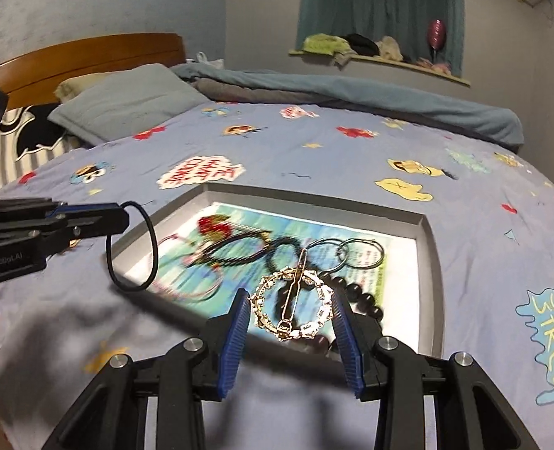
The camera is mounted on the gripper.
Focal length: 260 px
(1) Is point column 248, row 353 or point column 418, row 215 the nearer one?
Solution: point column 248, row 353
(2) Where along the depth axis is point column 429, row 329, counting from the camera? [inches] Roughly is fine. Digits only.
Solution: 6
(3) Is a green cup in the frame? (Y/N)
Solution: N
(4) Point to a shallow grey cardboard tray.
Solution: column 430, row 253
